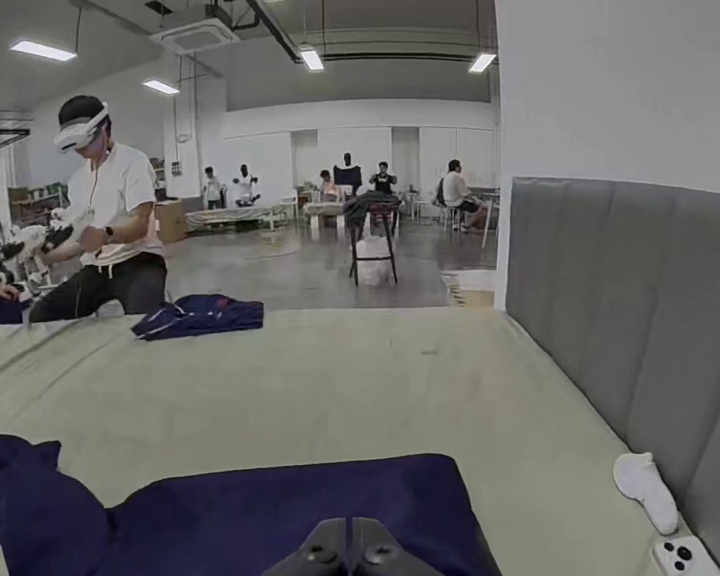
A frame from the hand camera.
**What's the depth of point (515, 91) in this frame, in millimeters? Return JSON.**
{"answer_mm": 1219}

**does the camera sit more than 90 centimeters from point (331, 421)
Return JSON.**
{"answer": false}

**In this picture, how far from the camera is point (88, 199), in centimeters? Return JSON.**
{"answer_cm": 130.8}

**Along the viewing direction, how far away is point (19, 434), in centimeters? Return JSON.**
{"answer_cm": 50.2}

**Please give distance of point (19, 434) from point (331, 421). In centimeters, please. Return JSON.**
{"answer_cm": 58.5}

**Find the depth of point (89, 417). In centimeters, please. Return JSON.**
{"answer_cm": 57.3}

